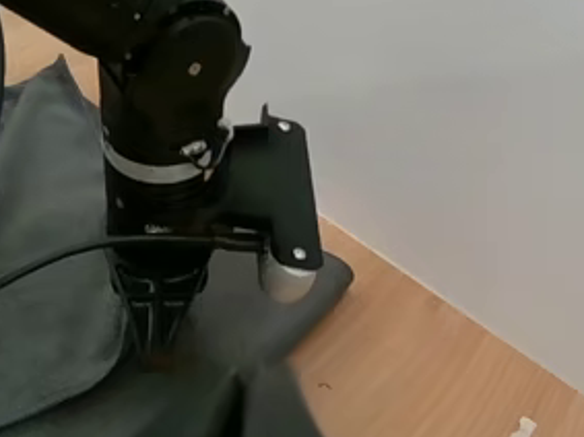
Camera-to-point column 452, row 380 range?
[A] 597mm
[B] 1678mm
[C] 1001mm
[A] 597mm
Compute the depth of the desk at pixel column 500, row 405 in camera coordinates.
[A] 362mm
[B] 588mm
[B] 588mm
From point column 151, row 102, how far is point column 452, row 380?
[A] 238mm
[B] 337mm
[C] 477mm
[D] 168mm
[B] 337mm
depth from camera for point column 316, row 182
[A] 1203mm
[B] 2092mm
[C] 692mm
[C] 692mm
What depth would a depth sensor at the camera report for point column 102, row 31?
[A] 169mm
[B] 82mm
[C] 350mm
[C] 350mm
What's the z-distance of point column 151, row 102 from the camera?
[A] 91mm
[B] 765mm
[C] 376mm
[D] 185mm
[C] 376mm
